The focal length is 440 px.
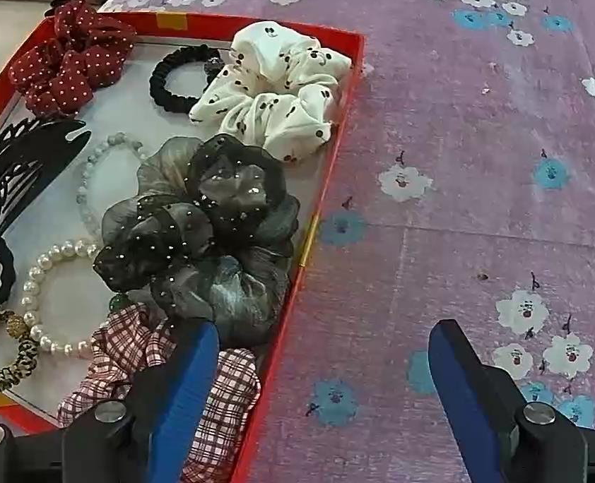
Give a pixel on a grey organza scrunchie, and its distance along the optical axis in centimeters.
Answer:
(203,235), 17.8 centimeters

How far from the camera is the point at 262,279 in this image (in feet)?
0.603

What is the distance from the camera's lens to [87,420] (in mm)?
73

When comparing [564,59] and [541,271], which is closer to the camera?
[541,271]

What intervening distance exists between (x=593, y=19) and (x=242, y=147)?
0.313 m

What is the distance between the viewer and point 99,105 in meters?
0.264

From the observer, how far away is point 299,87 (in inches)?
8.79

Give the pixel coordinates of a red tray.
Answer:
(323, 179)

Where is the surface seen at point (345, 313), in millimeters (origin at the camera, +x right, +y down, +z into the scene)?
(22, 34, 204)

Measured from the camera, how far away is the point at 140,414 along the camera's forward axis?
0.253ft

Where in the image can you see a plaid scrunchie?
(218, 397)

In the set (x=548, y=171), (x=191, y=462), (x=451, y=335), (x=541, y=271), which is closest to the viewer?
(x=451, y=335)

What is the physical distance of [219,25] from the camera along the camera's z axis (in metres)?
0.261

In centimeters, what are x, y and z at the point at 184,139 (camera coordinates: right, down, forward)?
(-5.8, -5.1, 21.1)

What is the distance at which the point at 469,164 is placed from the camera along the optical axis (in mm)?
227

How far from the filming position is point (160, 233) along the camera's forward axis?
0.169 meters

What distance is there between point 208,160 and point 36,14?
230.2 centimetres

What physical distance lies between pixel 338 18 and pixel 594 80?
0.637 ft

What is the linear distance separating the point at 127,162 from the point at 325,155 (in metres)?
0.119
